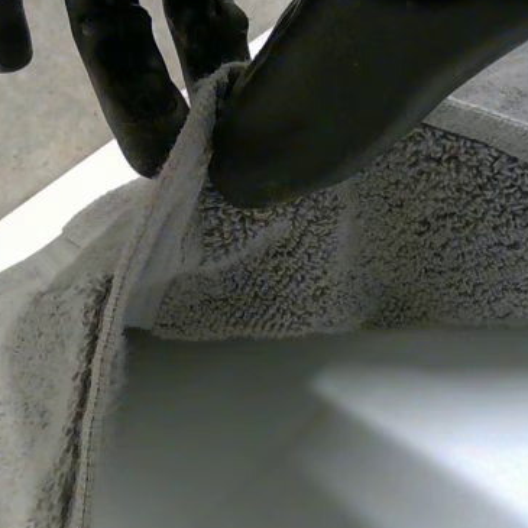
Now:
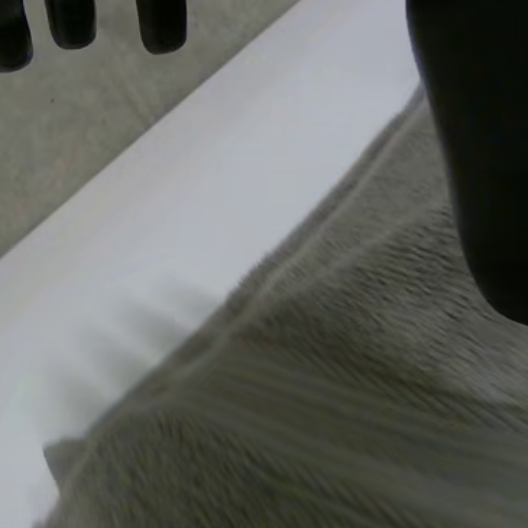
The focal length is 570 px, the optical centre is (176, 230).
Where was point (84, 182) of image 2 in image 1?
[74, 165]
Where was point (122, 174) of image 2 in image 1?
[103, 160]
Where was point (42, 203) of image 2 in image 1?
[35, 179]
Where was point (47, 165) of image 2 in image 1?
[42, 147]
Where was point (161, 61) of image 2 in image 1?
hidden
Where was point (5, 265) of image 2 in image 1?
out of view
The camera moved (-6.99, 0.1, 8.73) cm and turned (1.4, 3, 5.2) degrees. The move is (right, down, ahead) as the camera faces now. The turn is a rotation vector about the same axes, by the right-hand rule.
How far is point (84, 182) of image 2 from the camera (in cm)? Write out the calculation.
Match in image 1: (74, 165)
Lens distortion: small
Corrected for the turn = (74, 165) rotated by (-1.4, -3, -5.2) degrees = (38, 189)
Shift in x = 38 - 84 = -46 px
Pixels from centre = 38 - 176 = -138 px
Depth = (focal length * move right - pixels from centre * move ahead) / shift = (570 * (-6.99) - (-138) * 8.73) / (-46) = (-3984.3 - (-1204.74)) / (-46) = -2779.56 / (-46) = 60.4 cm
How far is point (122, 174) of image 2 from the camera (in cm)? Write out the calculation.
Match in image 1: (103, 160)
Lens distortion: small
Corrected for the turn = (103, 160) rotated by (-1.4, -3, -5.2) degrees = (67, 182)
Shift in x = 67 - 122 = -55 px
Pixels from centre = 67 - 176 = -109 px
Depth = (focal length * move right - pixels from centre * move ahead) / shift = (570 * (-6.99) - (-109) * 8.73) / (-55) = (-3984.3 - (-951.57)) / (-55) = -3032.73 / (-55) = 55.1 cm
